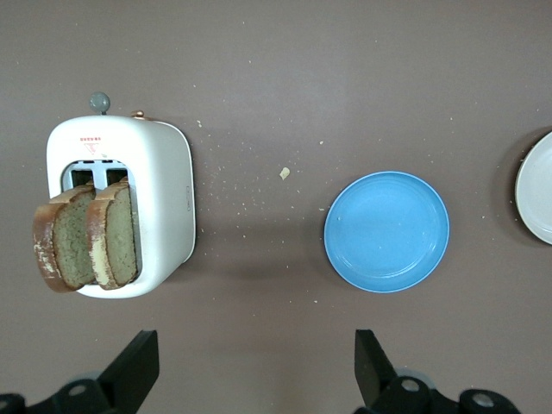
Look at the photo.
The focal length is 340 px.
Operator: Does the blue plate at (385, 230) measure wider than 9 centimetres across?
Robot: yes
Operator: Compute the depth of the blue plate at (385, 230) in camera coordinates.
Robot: 54.5 centimetres
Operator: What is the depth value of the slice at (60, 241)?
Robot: 33.2 centimetres
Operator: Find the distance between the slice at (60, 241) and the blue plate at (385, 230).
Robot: 44.7 centimetres
